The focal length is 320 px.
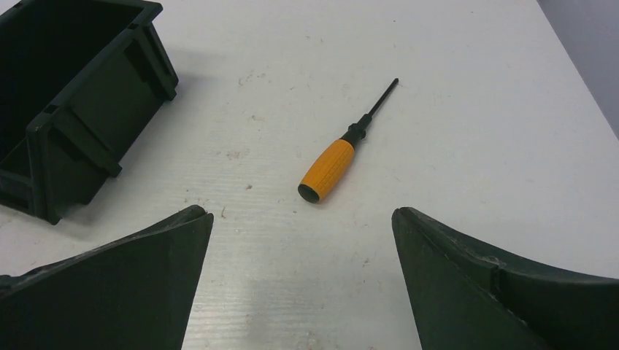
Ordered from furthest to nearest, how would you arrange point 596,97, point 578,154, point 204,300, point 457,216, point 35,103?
point 596,97 → point 35,103 → point 578,154 → point 457,216 → point 204,300

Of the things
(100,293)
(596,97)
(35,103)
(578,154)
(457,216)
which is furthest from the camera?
(596,97)

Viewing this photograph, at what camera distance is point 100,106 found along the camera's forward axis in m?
0.229

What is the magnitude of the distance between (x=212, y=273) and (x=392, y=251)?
0.125 m

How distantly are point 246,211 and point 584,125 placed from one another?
0.303 meters

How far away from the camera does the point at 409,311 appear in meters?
0.200

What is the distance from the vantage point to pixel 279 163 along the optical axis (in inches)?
10.37

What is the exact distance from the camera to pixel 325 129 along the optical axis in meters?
0.282

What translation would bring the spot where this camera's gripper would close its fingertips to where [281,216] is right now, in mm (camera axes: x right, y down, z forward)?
(-16, 13, 89)

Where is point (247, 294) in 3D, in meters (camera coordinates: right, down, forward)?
(-0.040, 0.079, 0.208)

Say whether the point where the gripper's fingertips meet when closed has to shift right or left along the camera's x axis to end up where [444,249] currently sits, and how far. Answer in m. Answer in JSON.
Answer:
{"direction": "right", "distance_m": 0.046}

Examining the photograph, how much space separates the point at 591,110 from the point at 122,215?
41.5cm

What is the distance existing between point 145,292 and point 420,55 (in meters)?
0.334

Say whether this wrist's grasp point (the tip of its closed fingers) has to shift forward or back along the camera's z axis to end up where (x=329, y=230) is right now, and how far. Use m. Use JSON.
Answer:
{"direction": "forward", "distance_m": 0.082}

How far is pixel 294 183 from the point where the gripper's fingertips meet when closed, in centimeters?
10.5

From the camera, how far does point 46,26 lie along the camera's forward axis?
0.276 m

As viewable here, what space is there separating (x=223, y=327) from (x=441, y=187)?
0.612 ft

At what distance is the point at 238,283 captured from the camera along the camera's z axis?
212 millimetres

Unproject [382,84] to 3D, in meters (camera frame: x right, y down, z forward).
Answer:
(0.074, -0.089, 0.311)

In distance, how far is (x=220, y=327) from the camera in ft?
0.648

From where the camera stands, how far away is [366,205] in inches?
9.48

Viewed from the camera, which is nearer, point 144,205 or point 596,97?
point 144,205

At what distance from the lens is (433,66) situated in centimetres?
32.3

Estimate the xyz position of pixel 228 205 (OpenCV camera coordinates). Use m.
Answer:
(-0.061, 0.024, 0.244)

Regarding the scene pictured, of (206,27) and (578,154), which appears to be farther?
(206,27)

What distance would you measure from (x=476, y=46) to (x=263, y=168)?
0.880ft

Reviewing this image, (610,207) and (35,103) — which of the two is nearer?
(610,207)
